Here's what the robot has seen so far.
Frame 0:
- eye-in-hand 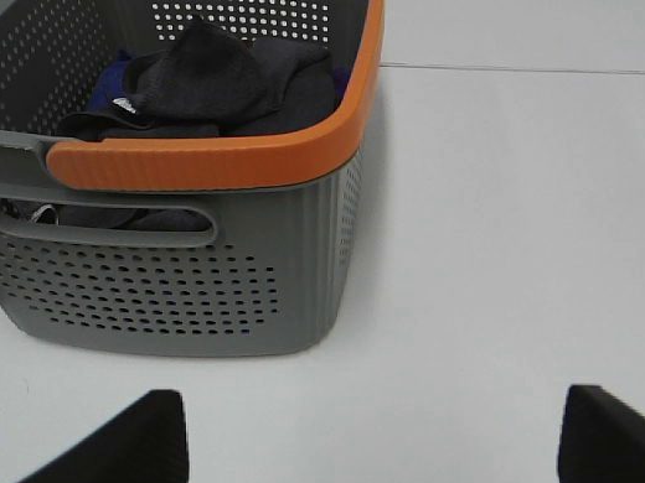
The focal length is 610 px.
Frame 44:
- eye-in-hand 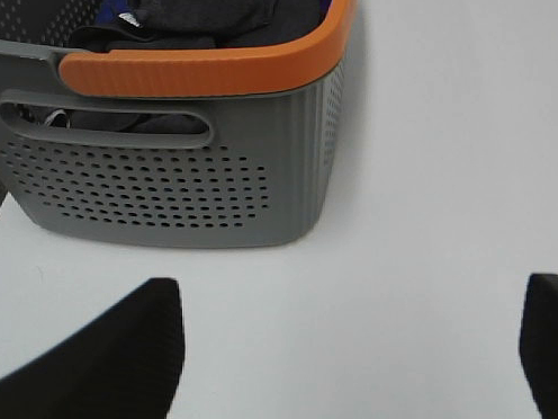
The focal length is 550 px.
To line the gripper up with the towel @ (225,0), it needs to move 95mm to the left.
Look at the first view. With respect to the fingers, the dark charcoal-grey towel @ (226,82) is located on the left.
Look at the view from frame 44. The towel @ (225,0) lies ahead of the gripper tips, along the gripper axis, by 364mm.
